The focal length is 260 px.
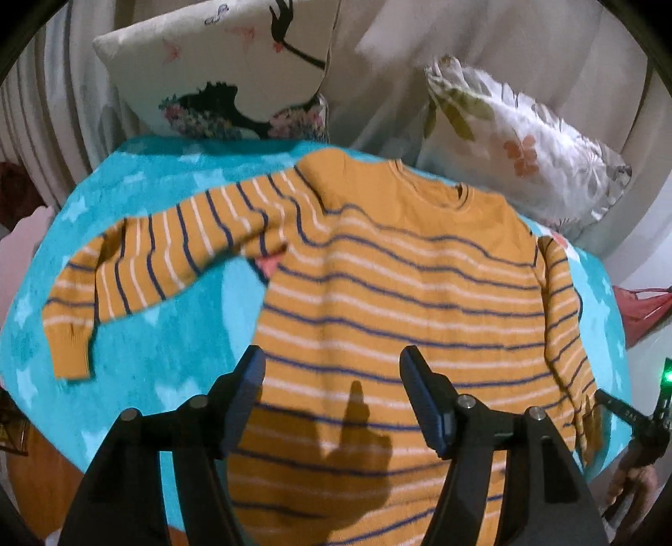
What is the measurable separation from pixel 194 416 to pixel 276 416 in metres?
0.123

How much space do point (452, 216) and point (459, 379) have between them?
0.217 metres

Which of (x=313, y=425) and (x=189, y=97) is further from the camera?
(x=189, y=97)

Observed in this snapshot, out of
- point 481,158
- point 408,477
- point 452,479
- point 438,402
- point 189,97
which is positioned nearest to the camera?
point 452,479

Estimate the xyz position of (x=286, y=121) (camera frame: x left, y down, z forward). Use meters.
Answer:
(0.068, -0.234, 0.323)

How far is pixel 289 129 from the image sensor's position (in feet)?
1.113

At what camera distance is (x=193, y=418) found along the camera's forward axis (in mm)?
63

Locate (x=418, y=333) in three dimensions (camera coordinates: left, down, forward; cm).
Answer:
(-7.9, 4.8, 22.8)

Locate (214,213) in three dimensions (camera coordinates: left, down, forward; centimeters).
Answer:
(12.9, -7.4, 25.6)

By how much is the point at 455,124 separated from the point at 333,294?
1.033ft

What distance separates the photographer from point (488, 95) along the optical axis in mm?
249

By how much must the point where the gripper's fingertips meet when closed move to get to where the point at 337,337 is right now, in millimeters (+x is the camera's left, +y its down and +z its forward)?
(-3, 10, 72)

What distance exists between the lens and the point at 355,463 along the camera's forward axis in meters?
0.160

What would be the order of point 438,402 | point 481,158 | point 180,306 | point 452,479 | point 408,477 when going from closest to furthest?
point 452,479 → point 438,402 → point 408,477 → point 180,306 → point 481,158

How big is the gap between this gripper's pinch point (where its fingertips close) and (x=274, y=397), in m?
0.084

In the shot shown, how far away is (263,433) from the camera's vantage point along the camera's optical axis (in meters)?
0.164

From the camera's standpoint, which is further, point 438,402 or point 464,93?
point 464,93

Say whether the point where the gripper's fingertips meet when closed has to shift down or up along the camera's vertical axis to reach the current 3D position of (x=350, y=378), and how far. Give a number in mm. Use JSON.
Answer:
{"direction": "down", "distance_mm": 41}

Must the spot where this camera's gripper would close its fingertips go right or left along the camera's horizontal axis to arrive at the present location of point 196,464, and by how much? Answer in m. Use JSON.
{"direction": "left", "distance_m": 0.035}

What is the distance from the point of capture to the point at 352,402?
0.185 meters

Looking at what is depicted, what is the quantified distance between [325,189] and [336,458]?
0.268m

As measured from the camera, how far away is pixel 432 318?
239 millimetres

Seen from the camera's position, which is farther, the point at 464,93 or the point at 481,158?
the point at 481,158

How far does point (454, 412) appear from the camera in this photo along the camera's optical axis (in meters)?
0.069

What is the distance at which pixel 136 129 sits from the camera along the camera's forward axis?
1.086 ft

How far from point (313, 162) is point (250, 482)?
0.340 meters

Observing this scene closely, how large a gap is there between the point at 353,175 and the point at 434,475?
0.336 m
